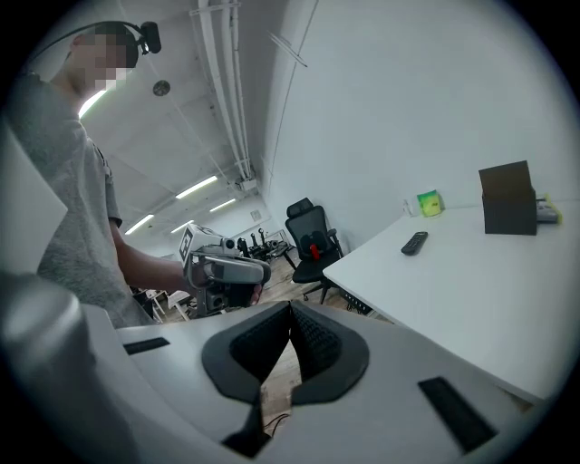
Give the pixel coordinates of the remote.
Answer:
(414, 242)

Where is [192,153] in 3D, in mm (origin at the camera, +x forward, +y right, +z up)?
(2748, -2508, 2041)

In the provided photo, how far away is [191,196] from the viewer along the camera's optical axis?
13.519 feet

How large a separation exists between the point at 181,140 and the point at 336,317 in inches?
154.74

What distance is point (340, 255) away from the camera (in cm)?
140.9

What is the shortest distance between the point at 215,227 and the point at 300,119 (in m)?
4.622

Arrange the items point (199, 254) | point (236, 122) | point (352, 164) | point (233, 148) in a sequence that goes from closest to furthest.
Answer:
point (199, 254)
point (352, 164)
point (236, 122)
point (233, 148)

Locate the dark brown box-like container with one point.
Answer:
(507, 198)

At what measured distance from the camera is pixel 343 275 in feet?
1.397

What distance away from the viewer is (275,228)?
4.896m

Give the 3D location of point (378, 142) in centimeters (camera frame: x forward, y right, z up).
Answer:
(59.8, 48.0, 50.2)

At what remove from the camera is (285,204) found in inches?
121.62

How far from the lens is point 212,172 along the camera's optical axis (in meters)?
3.797

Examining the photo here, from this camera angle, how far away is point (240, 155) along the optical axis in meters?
2.768

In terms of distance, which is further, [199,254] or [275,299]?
[275,299]

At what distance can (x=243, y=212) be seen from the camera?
4.772 m

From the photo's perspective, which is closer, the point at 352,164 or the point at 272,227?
the point at 352,164

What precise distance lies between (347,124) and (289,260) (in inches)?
53.83

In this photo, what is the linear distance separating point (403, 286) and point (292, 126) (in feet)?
5.531
